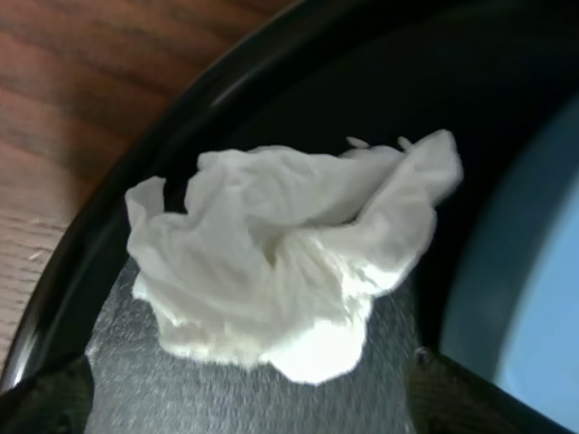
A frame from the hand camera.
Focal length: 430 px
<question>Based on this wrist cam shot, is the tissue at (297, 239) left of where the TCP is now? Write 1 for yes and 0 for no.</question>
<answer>0</answer>
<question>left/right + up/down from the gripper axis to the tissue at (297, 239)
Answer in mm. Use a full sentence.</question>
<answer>Aligning the claw with the tissue at (297, 239) in the tool frame takes 12mm right and 27mm up.</answer>
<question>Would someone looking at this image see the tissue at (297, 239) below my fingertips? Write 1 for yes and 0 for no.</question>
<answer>0.</answer>
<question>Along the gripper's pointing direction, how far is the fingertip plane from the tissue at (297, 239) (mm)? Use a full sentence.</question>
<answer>Along where the gripper points, the separation between its tips and the tissue at (297, 239) is 14mm.</answer>
